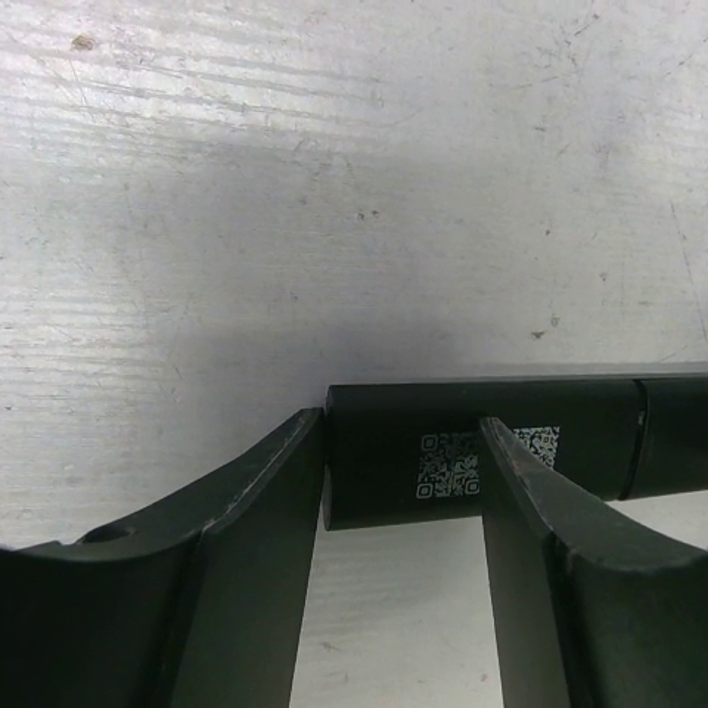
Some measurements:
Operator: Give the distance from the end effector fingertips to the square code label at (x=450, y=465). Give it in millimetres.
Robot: 16 millimeters
